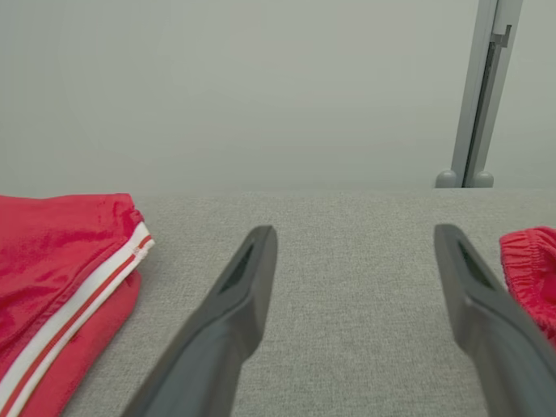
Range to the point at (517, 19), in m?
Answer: 0.58 meters.
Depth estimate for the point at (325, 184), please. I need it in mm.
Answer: 770 millimeters.
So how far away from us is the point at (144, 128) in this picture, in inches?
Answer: 30 inches.
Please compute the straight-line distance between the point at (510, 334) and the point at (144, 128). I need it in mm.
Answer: 755 millimeters.
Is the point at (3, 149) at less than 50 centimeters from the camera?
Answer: No.
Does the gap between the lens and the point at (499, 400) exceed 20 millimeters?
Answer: Yes.
